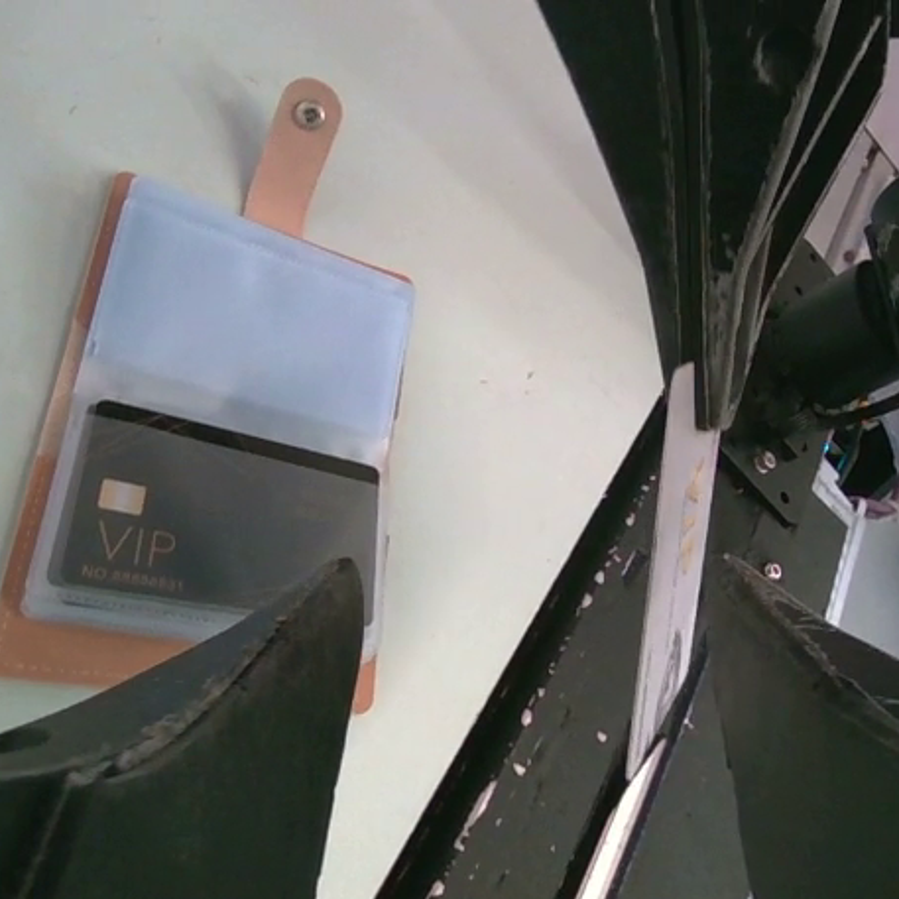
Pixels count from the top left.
Prompt: If the arm reached for the image centre instead of the pale credit card at pixel column 677, row 532, which way would it need to shift to reach the pale credit card at pixel column 677, row 532, right or left?
Response: right

Prompt: Counting pixel columns from the left edge, does the card holder at pixel column 219, row 325 come after the middle column?
Response: no

Prompt: Which side should I shove the card holder at pixel column 219, row 325 from, left or right, so it slides out of the frame across the more distant side edge?
Response: left

Prompt: If the pale credit card at pixel column 677, row 532 were pushed straight away from the black VIP credit card at pixel column 219, row 516, which way would it move from the camera's view, right or left?
Response: right

